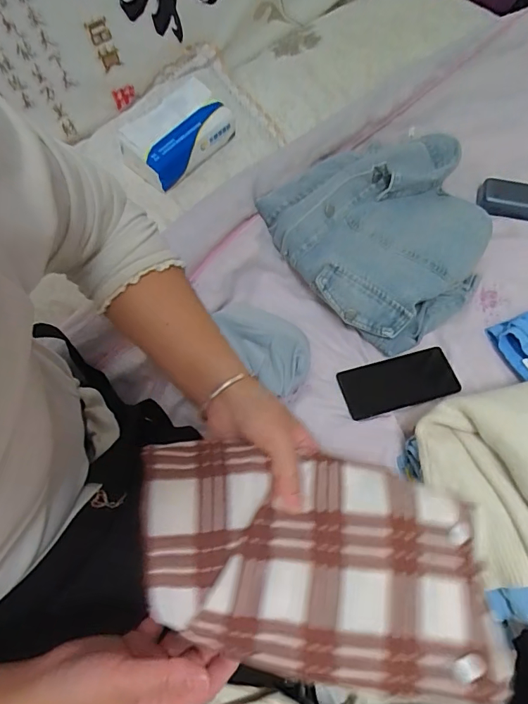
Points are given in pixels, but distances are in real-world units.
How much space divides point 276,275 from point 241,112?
1.068 ft

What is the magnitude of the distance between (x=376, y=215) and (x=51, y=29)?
0.553m

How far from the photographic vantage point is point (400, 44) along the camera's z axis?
32.78 inches

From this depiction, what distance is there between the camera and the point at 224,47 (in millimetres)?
794

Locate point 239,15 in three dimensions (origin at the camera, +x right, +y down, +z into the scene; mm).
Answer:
(-46, -617, 803)

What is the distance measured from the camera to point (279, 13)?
853 mm

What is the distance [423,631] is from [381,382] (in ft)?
1.267

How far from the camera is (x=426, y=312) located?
0.671 m

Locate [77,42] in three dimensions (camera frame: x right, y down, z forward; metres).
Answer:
(-0.286, -0.475, 0.673)

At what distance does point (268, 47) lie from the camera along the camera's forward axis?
2.712 ft

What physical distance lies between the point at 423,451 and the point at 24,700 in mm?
431

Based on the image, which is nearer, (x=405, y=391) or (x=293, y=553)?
(x=293, y=553)

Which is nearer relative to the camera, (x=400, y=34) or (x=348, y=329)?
(x=348, y=329)

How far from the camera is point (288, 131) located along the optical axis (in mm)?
766

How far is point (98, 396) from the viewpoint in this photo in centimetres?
51.5

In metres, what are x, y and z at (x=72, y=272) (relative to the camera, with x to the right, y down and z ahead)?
(-0.164, -0.069, 0.378)

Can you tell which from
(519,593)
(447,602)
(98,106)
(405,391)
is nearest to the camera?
(447,602)

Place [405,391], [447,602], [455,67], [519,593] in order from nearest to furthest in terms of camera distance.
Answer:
[447,602]
[519,593]
[405,391]
[455,67]

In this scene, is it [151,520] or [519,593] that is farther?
[519,593]

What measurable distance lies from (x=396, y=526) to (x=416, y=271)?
0.405 m

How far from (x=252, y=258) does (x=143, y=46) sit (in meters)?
0.411

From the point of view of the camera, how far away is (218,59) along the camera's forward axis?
80.3 centimetres

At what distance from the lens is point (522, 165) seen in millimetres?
813
